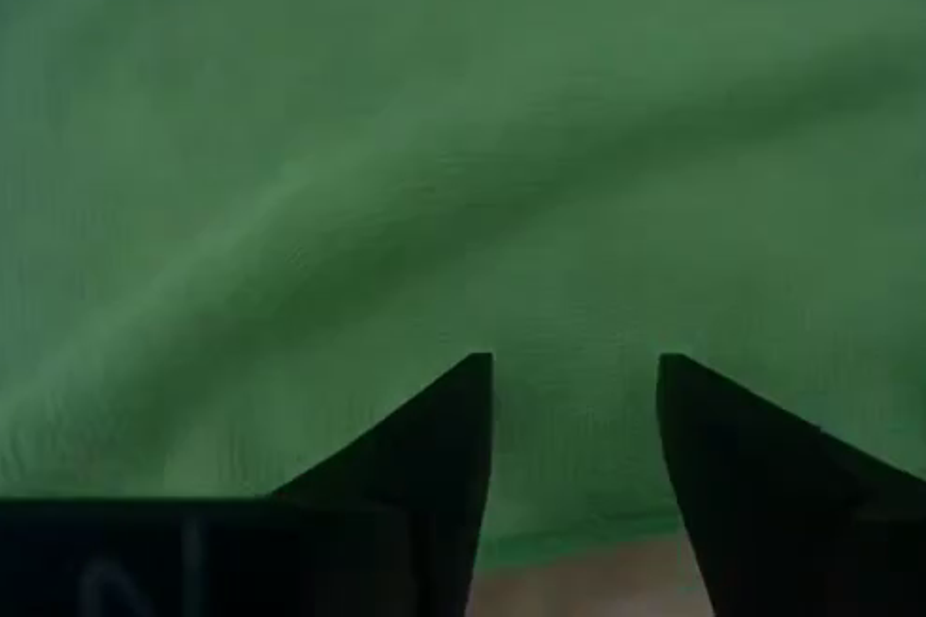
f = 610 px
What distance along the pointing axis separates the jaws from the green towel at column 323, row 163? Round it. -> Estimated 3 cm.
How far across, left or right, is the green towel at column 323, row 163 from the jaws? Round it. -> My estimate is 5 cm left.
